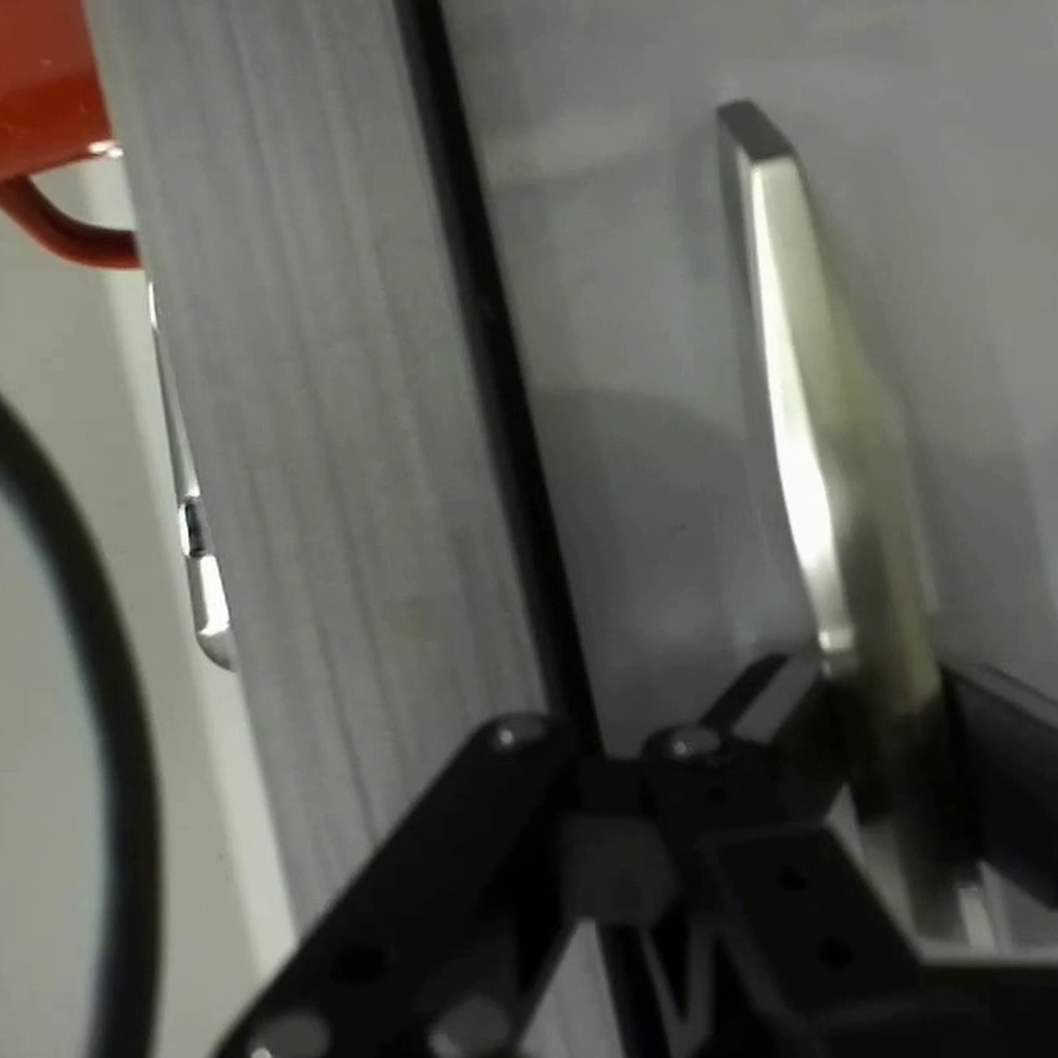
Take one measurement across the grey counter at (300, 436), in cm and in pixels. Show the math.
True size ≈ 3.5 cm
Opposite edges: (198, 460), (474, 397)
Apparent size = sqrt((474 - 198)^2 + (460 - 397)^2) = 283 px
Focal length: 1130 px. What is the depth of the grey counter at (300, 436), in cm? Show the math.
Depth = focal length * true size / apparent size = 1130 * 3.5 / 283 = 14.0 cm
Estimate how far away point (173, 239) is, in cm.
14.0
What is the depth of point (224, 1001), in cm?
80.4
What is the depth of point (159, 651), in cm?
80.9
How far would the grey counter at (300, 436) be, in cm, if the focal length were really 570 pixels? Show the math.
Depth = focal length * true size / apparent size = 570 * 3.5 / 283 = 7.0 cm
